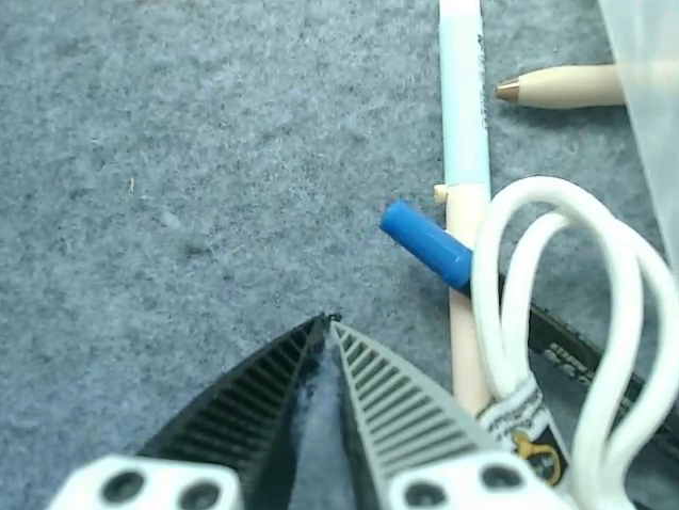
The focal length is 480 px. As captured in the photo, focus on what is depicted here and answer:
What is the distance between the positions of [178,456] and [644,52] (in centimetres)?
15.0

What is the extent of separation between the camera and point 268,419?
89 mm

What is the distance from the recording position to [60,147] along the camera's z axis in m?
0.162

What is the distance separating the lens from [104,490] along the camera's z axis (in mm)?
67

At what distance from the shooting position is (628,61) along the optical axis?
0.433 ft

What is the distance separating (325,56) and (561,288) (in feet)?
0.320

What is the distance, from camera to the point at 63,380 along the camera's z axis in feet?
0.497

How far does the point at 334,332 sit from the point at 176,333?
55 mm

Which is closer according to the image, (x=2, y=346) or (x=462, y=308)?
(x=462, y=308)

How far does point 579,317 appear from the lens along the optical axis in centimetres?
12.9

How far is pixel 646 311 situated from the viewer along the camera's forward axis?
0.126 m

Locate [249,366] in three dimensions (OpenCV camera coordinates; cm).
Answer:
(-1.9, 2.4, 10.3)

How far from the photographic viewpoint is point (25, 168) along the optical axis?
163 mm

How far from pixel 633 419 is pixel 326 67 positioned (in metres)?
0.124

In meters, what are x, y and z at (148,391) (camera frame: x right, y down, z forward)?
(-0.058, 0.041, 0.147)

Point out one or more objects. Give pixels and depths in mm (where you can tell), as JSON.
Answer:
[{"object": "coiled white cable", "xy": [563, 308]}, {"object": "light blue pen", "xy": [463, 96], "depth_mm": 130}, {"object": "blue-capped pen", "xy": [426, 244], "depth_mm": 119}, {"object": "beige pen", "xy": [559, 86], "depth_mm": 131}]

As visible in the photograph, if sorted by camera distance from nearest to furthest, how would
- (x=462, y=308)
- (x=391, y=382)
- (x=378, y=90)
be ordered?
1. (x=391, y=382)
2. (x=462, y=308)
3. (x=378, y=90)

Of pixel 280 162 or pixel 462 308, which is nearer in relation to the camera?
pixel 462 308
